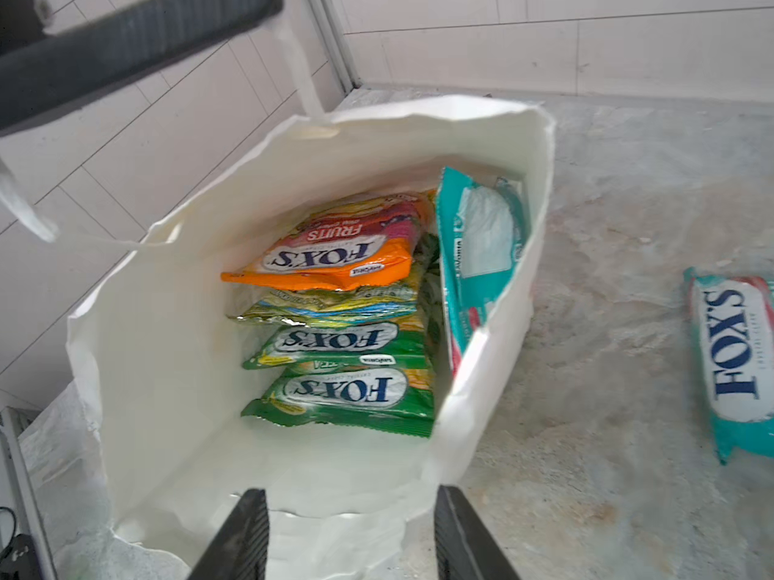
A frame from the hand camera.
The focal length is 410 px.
A cursor meant for the teal packet near column 475, row 256 was placed on the yellow-green packet near column 328, row 308 by mistake. Which direction, as seen in this photo, corrects it: left or right?
right
For 'the gripper does not have the teal packet near column 475, row 256 on its ___ side' to be accurate in the camera view, which word goes in the blank, right or left?
left
